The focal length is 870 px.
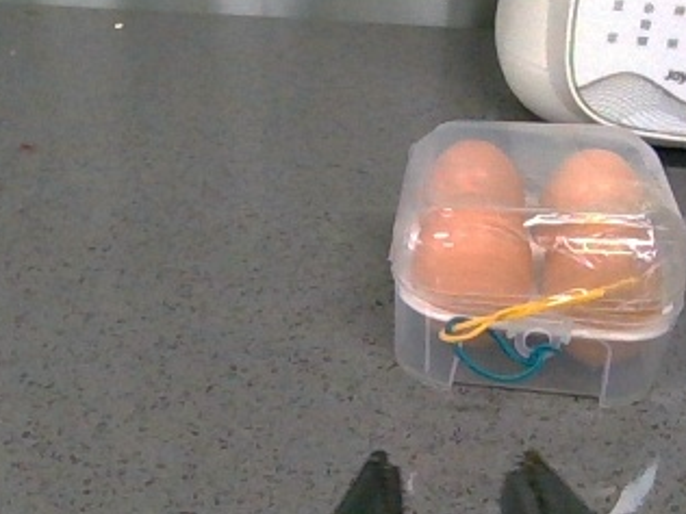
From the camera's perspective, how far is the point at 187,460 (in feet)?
0.897

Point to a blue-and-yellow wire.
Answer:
(550, 302)

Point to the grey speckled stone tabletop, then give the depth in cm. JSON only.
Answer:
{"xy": [22, 378], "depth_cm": 30.7}

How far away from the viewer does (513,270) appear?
288 millimetres

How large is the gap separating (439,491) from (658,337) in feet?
0.310

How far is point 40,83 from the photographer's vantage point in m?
0.582

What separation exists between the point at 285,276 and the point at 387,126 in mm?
184

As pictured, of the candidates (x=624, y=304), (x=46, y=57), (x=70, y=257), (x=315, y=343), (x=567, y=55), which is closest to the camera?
(x=624, y=304)

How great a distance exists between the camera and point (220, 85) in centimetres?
58.8

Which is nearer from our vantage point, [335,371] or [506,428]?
[506,428]

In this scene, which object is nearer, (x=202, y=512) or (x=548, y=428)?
(x=202, y=512)

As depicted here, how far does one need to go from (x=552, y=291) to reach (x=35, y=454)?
0.577ft

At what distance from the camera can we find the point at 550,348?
290 millimetres

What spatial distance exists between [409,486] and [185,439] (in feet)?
0.245

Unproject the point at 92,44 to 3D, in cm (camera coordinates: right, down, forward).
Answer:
(-18.6, -15.8, 65.7)

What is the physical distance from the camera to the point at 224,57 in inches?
25.22

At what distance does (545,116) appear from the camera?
512 mm

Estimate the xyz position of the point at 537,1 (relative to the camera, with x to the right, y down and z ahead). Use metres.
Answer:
(0.106, -0.139, 0.475)

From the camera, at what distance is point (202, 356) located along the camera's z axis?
0.321 meters
